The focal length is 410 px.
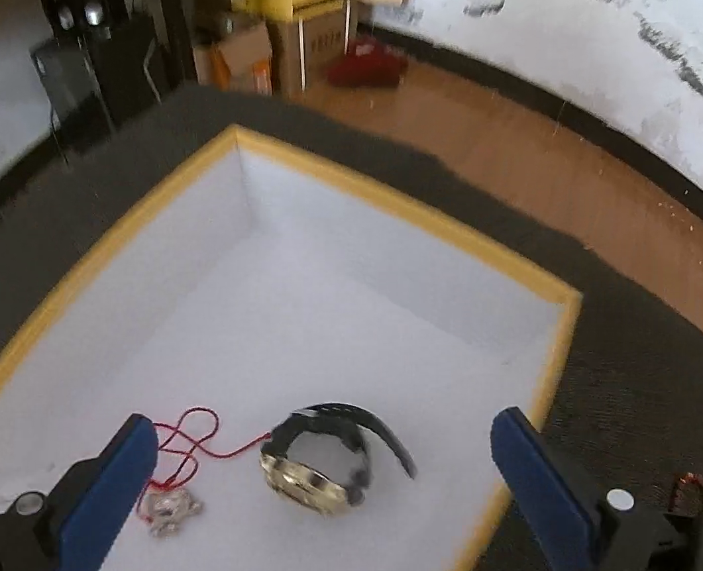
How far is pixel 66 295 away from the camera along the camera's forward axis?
18.7 cm

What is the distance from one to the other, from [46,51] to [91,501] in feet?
3.822

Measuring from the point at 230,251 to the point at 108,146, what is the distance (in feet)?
0.845

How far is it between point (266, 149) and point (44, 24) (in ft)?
3.731

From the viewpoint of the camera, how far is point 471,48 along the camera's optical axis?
127.2 cm

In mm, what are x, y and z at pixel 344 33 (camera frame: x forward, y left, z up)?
(1223, 10, 879)

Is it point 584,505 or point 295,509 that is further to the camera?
point 295,509

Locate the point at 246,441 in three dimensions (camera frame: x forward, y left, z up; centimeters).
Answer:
(24.9, 6.9, -10.3)

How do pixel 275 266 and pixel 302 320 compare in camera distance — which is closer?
pixel 302 320

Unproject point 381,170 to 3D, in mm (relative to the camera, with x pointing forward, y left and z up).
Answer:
(402, -31, 117)

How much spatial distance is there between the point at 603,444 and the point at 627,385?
62mm

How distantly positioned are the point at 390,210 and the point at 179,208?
135 millimetres

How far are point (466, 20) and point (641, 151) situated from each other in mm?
777

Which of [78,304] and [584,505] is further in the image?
[78,304]

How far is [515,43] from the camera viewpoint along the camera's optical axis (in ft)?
3.804

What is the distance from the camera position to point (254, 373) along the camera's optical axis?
10.82 inches

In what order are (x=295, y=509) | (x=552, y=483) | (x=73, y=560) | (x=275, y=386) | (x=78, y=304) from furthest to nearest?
(x=275, y=386) → (x=295, y=509) → (x=78, y=304) → (x=552, y=483) → (x=73, y=560)

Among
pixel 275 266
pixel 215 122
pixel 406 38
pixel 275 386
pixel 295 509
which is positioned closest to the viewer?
pixel 295 509

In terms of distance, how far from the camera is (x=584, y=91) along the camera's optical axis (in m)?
1.131

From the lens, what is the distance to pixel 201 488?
0.229 meters

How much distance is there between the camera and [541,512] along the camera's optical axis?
0.077 m

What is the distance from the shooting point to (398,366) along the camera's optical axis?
0.929 feet

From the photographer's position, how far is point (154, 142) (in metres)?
0.414
